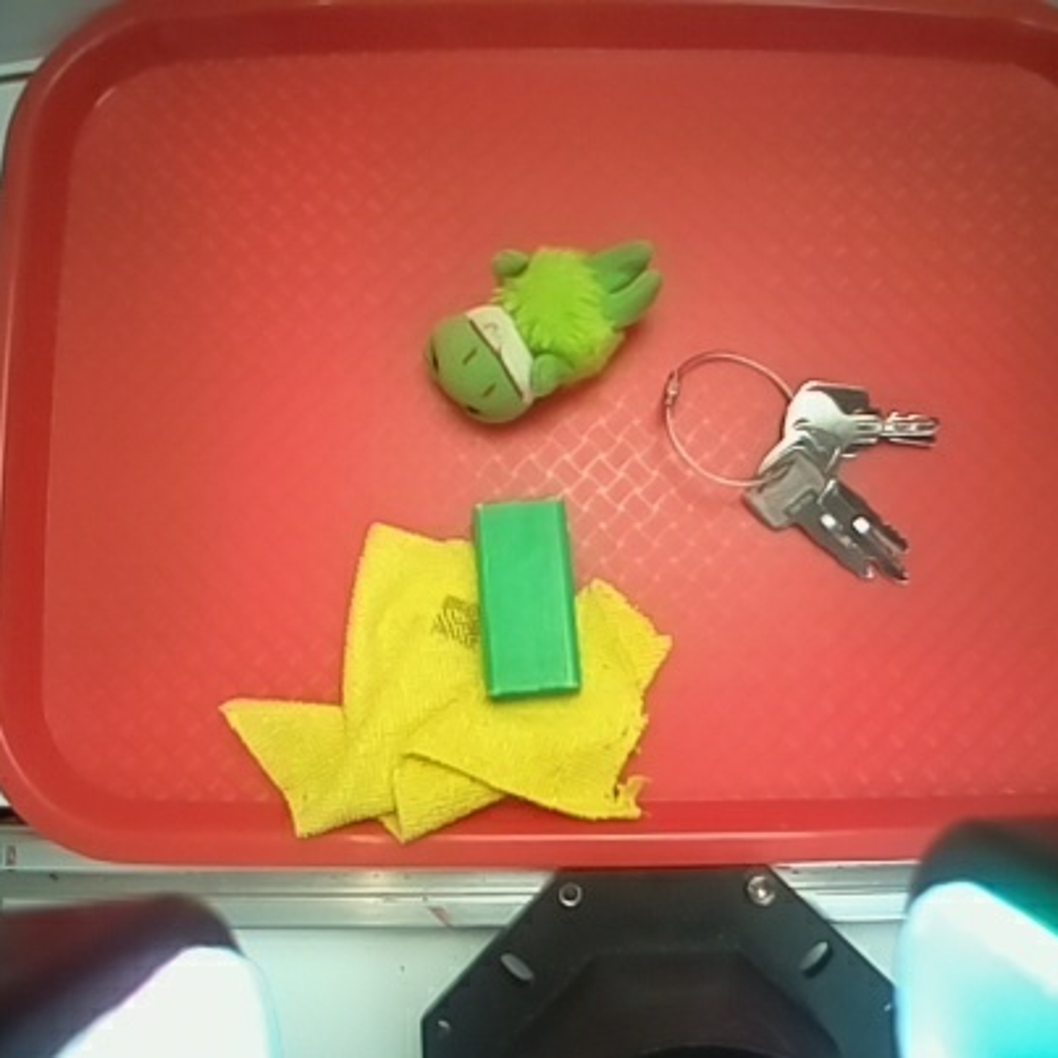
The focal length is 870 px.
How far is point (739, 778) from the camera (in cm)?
28.1
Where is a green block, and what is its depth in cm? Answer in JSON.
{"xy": [523, 597], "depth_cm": 26.1}
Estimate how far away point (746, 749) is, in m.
0.282
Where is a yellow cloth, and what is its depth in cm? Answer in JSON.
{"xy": [442, 689], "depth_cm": 26.6}
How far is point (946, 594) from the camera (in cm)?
28.8
